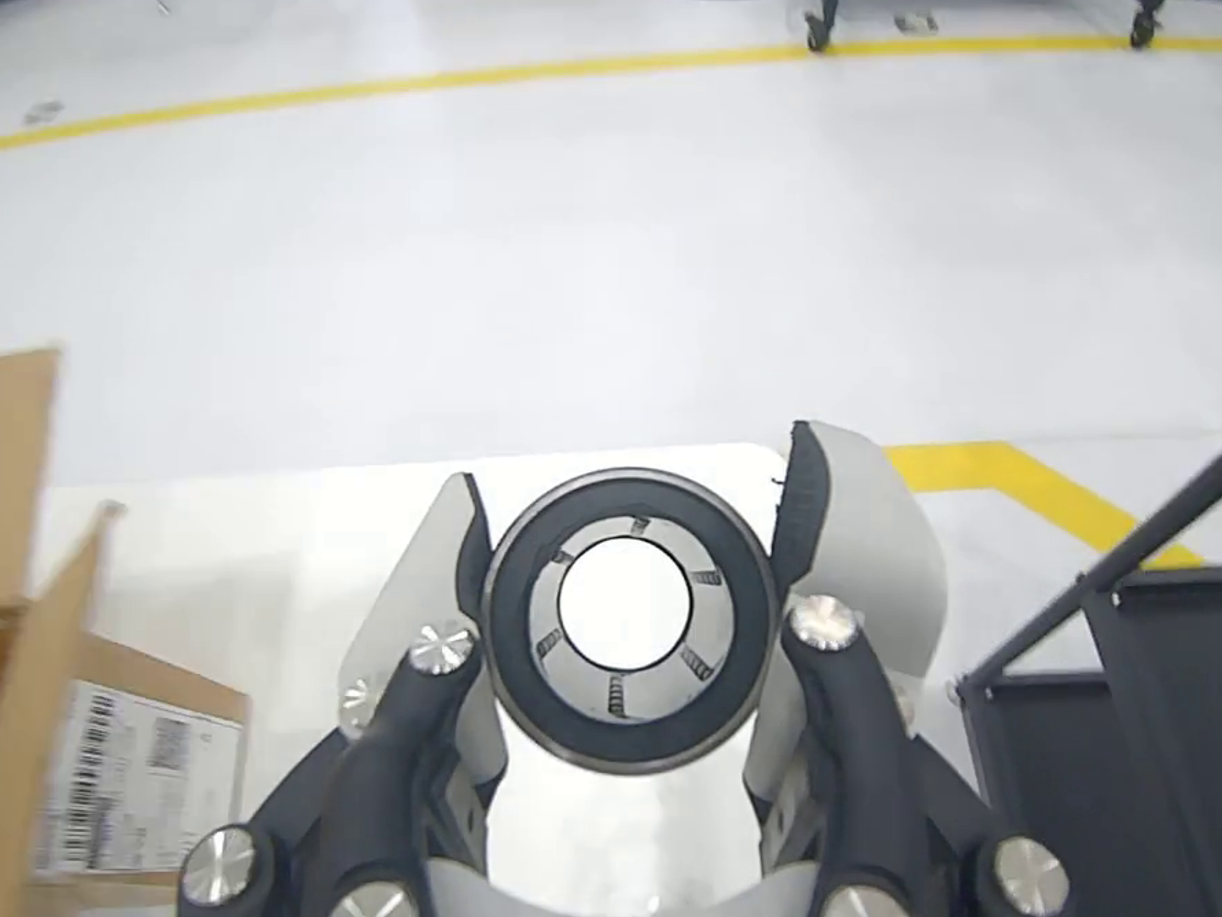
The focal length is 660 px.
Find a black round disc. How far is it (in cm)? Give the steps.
Pixel: (602, 743)
Opposite edges: (628, 470), (628, 770)
Size in the image = 770 - 470 = 300 px
Actual size: about 4.9 cm
Depth = focal length * actual size / size in the image = 660 * 4.9 / 300 = 10.8 cm
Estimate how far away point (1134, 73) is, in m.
1.863
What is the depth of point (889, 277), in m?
1.435
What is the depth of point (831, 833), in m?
0.067
